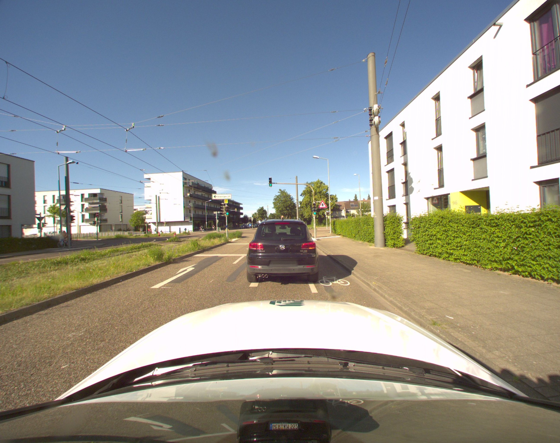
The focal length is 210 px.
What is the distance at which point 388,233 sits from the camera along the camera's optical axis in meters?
10.6

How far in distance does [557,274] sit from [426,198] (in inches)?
388

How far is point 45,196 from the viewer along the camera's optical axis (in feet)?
197

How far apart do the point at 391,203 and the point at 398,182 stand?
192 centimetres

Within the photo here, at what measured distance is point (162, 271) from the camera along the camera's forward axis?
6.75m

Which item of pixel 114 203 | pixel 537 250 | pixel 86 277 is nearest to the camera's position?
pixel 537 250

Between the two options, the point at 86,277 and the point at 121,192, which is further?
the point at 121,192

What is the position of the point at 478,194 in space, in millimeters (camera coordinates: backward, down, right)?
(-10365, -1273, 9632)

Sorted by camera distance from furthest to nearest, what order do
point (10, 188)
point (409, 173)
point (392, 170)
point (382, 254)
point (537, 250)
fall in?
point (10, 188) > point (392, 170) > point (409, 173) > point (382, 254) > point (537, 250)

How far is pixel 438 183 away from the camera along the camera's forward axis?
11945mm

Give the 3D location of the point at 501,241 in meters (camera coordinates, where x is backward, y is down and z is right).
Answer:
(-5.12, 0.50, 5.31)

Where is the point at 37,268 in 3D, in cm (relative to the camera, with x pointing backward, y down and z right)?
(-832, 189, -977)

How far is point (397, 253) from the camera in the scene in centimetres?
852

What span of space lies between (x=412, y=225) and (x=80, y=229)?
3193 inches

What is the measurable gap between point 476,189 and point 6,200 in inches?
1461

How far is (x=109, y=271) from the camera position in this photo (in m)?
6.54

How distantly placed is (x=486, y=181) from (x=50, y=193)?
9091 centimetres

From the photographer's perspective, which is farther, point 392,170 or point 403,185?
point 392,170

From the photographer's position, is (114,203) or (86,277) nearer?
(86,277)

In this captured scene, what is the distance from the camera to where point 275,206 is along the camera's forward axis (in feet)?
223

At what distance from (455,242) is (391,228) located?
3959mm

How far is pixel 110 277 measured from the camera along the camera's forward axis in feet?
18.5

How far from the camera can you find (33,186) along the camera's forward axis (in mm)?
21958
